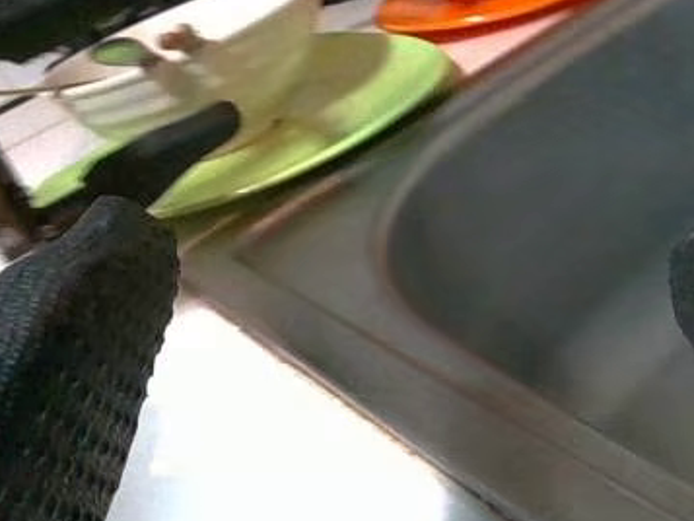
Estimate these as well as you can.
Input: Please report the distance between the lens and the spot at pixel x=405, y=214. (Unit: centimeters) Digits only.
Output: 31.5
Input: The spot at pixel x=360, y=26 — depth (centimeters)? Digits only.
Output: 55.9
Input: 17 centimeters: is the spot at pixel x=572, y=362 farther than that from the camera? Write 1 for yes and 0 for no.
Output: 1
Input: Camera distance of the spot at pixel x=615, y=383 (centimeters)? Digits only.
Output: 39.7
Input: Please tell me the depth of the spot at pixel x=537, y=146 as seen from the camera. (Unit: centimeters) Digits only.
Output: 36.9
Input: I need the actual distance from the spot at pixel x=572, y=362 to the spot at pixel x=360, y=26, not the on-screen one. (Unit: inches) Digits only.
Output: 11.6
